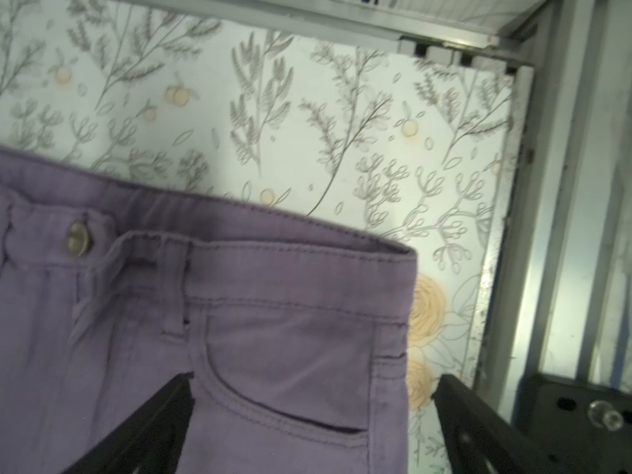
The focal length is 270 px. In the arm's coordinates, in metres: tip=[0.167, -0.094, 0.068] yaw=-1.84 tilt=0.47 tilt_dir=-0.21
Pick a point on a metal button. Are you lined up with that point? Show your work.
Metal button: pixel (77, 239)
Where the gripper would land: (318, 337)
Offset right in the image ≈ -0.133 m
Offset up in the image ≈ 0.048 m
Image right, in the arm's axes = (cos(yaw), sin(yaw)) = (cos(-1.84), sin(-1.84)) = (-0.266, -0.964)
Image up, in the arm's axes = (-sin(yaw), cos(yaw)) = (0.964, -0.266)
Move = offset right × image right + offset up × image up = -0.133 × (-0.266, -0.964) + 0.048 × (0.964, -0.266) = (0.082, 0.115) m
Goal = tip + move = (0.167, -0.094) + (0.082, 0.115) = (0.249, 0.021) m
Distance to move = √(0.082² + 0.115²) = 0.141 m
Lined up (within 0.02 m)? 0.141 ≥ 0.02, so no
